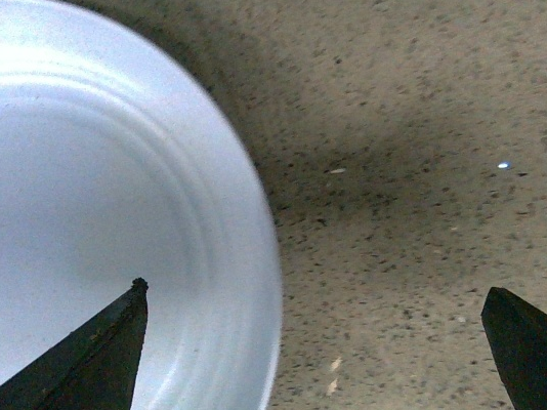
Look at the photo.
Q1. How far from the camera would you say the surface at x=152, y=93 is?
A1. 146 millimetres from the camera.

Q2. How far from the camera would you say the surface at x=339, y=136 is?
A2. 170 millimetres from the camera.

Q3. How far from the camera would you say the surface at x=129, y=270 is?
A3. 152 millimetres from the camera.

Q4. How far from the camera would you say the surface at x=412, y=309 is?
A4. 160 millimetres from the camera.

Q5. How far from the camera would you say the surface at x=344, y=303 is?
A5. 162 millimetres from the camera.

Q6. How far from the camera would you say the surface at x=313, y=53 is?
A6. 175 millimetres from the camera.

